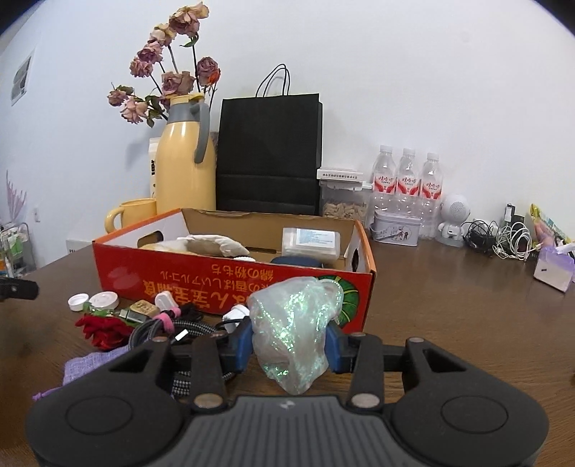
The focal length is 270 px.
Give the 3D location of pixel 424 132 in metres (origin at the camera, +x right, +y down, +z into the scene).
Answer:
(0.363, -0.339, 0.586)

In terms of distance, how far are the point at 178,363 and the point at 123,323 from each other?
0.15 meters

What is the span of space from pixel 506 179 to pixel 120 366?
88.7 cm

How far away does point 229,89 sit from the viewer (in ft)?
2.15

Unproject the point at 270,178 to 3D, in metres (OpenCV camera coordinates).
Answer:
(-0.043, -0.190, 0.612)

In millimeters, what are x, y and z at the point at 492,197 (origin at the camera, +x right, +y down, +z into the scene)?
(590, -180, 589)

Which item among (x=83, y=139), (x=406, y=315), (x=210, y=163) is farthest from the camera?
(x=83, y=139)

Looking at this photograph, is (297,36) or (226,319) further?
(297,36)

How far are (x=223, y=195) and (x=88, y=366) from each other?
0.55m

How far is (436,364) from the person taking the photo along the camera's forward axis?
0.07 m

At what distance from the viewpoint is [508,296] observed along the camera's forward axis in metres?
0.33

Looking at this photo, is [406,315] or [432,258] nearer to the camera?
[406,315]

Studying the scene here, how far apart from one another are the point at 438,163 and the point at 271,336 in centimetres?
66.6

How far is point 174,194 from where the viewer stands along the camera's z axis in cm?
51.4

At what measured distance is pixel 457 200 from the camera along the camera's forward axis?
570 millimetres

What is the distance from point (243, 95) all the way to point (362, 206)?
46.4cm

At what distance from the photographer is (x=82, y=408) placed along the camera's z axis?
41mm

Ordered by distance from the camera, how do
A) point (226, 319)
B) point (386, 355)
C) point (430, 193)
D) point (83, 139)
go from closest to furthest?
point (386, 355)
point (226, 319)
point (430, 193)
point (83, 139)

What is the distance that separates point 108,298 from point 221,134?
0.50 metres

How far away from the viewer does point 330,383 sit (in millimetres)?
191

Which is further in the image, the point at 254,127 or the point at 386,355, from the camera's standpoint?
the point at 254,127

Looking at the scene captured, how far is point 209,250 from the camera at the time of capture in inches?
15.12

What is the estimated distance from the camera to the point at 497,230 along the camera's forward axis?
55.0 centimetres
